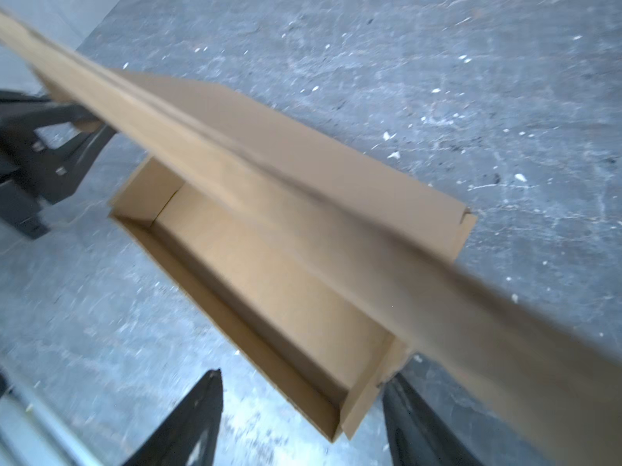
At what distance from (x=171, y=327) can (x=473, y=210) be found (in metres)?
0.297

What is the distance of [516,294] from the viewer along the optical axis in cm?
20.9

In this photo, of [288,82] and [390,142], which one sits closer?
[390,142]

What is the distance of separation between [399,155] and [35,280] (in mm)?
429

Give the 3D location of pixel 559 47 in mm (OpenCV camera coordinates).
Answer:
(261, -182, 281)

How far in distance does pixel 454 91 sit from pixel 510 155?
0.294ft

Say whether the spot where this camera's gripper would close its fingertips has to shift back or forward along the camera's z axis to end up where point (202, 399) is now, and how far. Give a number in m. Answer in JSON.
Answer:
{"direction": "back", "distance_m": 0.019}

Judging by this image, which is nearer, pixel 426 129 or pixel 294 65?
pixel 426 129

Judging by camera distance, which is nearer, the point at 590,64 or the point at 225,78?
the point at 590,64

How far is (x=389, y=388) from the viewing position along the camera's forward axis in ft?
0.284

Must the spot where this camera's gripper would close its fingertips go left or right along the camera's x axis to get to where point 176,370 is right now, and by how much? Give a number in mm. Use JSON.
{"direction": "left", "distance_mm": 119}

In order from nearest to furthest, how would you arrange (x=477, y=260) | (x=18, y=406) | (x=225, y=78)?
(x=477, y=260)
(x=18, y=406)
(x=225, y=78)

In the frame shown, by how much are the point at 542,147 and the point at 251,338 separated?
0.309 m

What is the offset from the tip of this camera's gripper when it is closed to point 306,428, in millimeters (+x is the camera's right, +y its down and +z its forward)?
(-2, 89, 105)

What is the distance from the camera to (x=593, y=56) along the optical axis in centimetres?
27.0

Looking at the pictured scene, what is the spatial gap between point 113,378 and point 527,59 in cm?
51.2

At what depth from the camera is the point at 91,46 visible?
451mm

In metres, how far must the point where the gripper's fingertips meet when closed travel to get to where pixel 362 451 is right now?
0.141

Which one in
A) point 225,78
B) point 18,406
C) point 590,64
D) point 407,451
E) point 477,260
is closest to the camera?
point 407,451

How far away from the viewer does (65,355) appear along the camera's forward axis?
25.6 cm

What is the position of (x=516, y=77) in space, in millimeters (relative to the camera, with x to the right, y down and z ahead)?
(214, -151, 277)

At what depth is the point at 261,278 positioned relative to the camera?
0.810 ft

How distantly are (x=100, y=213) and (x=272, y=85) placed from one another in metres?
0.259

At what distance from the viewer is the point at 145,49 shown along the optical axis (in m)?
0.417

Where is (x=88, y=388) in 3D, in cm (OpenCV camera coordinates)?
(-20.9, 13.6, 24.0)

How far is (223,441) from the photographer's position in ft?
0.675

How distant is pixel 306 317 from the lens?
0.228m
